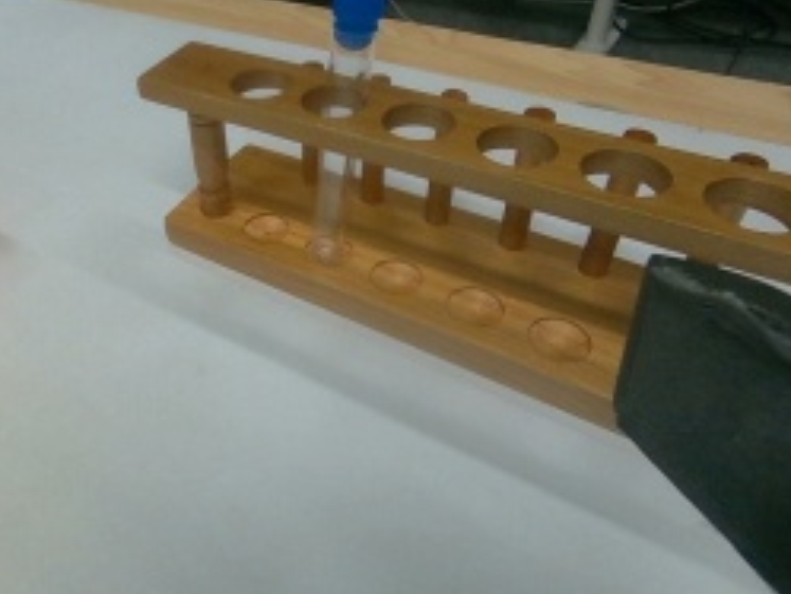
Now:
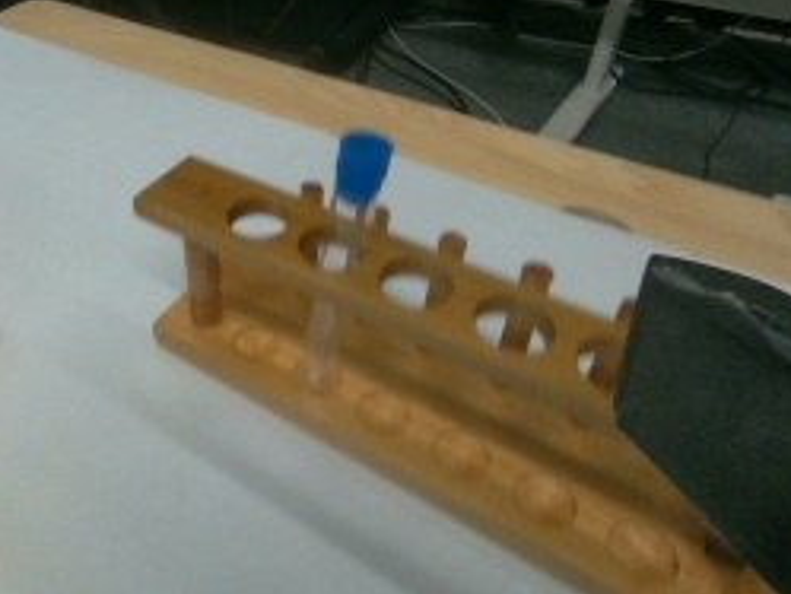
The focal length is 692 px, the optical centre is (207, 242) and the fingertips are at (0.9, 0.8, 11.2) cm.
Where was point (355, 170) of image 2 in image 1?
[350, 1]
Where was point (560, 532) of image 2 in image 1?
[575, 365]
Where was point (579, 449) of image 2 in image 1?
[592, 294]
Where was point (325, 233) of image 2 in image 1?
[327, 91]
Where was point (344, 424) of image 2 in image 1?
[358, 289]
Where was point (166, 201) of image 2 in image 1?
[170, 78]
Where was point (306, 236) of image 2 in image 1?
[309, 94]
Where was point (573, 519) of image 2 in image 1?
[587, 354]
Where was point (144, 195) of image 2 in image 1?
[148, 74]
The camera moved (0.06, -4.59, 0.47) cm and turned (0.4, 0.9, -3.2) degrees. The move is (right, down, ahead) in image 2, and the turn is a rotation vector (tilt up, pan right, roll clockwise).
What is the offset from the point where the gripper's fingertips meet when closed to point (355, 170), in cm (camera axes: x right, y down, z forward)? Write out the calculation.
Match in image 1: (350, 1)
Lens distortion: small
With the camera's turn undone = (350, 1) rotated by (-0.4, -0.9, 3.2) degrees = (351, 15)
Disparity in y = 15 − 170 = -155 px
Pixels from centre = 15 − 242 = -227 px
Depth = (focal length × move down − pixels from centre × move ahead) ÷ disparity = (692 × (-4.59) − (-227) × 0.47) ÷ (-155) = (-3176.28 − (-106.69)) ÷ (-155) = -3069.59 ÷ (-155) = 19.8 cm
Right of the camera = (x − centre x) × depth ÷ focal length = (355 − 207) × 19.8 ÷ 692 = 4.2 cm
Down from the camera = (y − centre y) × depth ÷ focal length = (170 − 242) × 19.8 ÷ 692 = -2.1 cm
Offset = (right, down, depth) − fingertips = (4.2, -2.1, 19.8) − (0.9, 0.8, 11.2) = (3.3, -2.9, 8.6) cm
Would closing now pinch that exact spot? no
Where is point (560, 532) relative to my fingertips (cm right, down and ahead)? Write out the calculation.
Match in image 1: (575, 365)
Lens distortion: small
With the camera's turn undone = (575, 365) rotated by (-0.4, -0.9, 3.2) degrees = (554, 389)
Disparity in y = 389 − 532 = -143 px
Pixels from centre = 389 − 242 = 147 px
Depth = (focal length × move down − pixels from centre × move ahead) ÷ disparity = (692 × (-4.59) − 147 × 0.47) ÷ (-143) = (-3176.28 − 69.09) ÷ (-143) = -3245.37 ÷ (-143) = 22.7 cm
Right of the camera = (x − centre x) × depth ÷ focal length = (560 − 207) × 22.7 ÷ 692 = 11.6 cm
Down from the camera = (y − centre y) × depth ÷ focal length = (532 − 242) × 22.7 ÷ 692 = 9.5 cm
Offset = (right, down, depth) − fingertips = (11.6, 9.5, 22.7) − (0.9, 0.8, 11.2) = (10.7, 8.7, 11.5) cm
Would closing now pinch that exact spot? no
